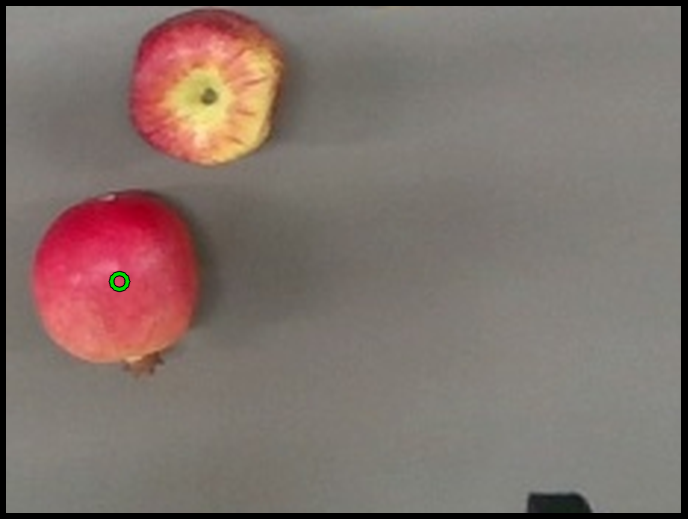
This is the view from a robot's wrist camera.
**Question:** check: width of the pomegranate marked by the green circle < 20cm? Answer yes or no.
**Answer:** yes

